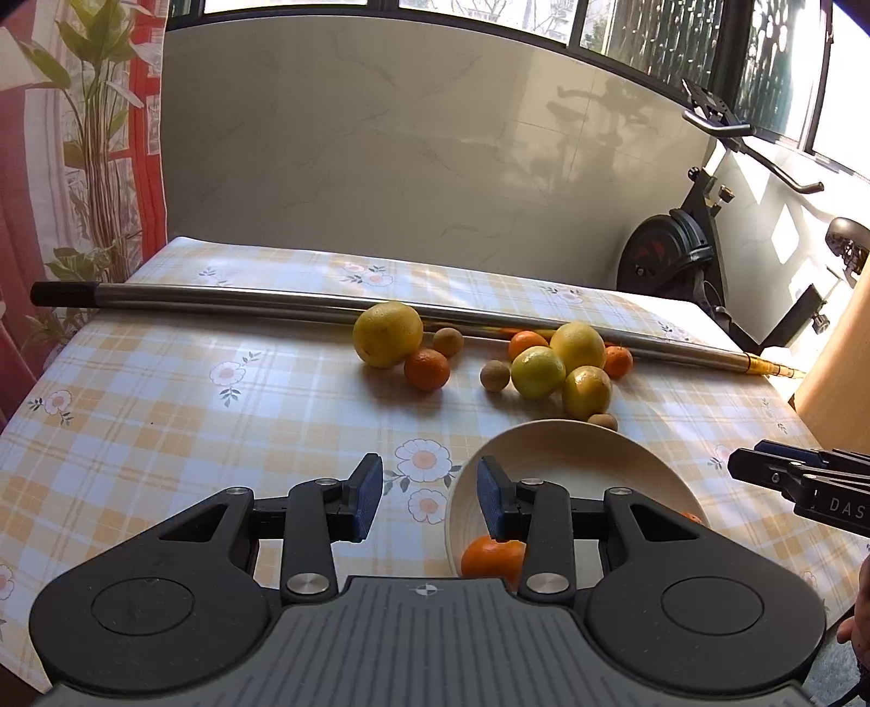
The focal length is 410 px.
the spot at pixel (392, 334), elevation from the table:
4.1 cm
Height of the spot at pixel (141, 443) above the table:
0.0 cm
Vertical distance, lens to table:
22.2 cm
